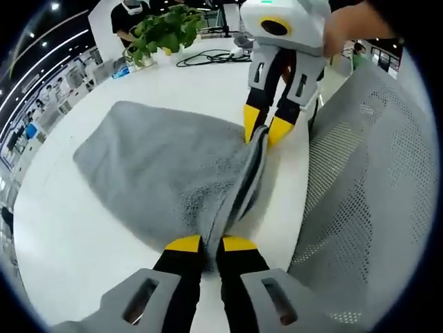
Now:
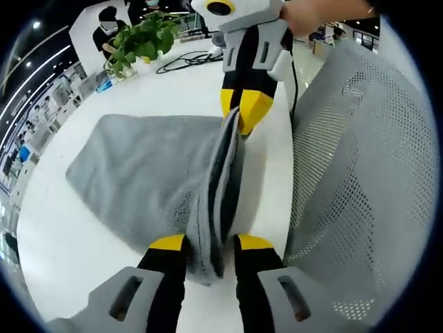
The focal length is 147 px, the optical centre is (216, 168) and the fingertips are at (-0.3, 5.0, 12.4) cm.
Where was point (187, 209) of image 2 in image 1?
[200, 205]
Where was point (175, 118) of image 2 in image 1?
[193, 116]
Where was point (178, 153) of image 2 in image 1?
[195, 151]
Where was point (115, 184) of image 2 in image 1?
[126, 172]
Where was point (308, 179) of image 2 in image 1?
[317, 186]
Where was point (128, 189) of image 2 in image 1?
[139, 178]
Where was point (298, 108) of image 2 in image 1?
[317, 120]
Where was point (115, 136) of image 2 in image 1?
[128, 124]
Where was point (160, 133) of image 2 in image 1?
[176, 128]
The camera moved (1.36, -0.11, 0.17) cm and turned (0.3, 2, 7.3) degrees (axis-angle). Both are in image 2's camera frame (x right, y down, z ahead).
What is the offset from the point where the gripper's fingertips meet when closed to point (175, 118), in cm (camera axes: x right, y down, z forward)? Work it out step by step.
In image 1: (193, 116)
Lens distortion: small
With the camera's turn undone = (193, 116) rotated by (-0.3, -2, -7.3) degrees = (181, 120)
Shift in x = 181 - 175 = 6 px, too small to triangulate
Estimated depth: about 22.0 cm
Right of the camera: about -6.6 cm
Down from the camera: about -8.0 cm
From the fingertips = (right, down, depth) - fingertips = (-6.6, -8.0, 22.0) - (-0.3, 5.0, 12.4) = (-6.3, -13.0, 9.6) cm
Would closing now pinch that exact spot? no
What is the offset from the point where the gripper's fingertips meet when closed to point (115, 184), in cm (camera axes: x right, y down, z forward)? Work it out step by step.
In image 1: (126, 172)
Lens distortion: too large to triangulate
Estimated depth: about 15.3 cm
Right of the camera: about -12.6 cm
Down from the camera: about 2.0 cm
From the fingertips = (right, down, depth) - fingertips = (-12.6, 2.0, 15.3) - (-0.3, 5.0, 12.4) = (-12.3, -3.0, 2.9) cm
Would closing now pinch that exact spot? no
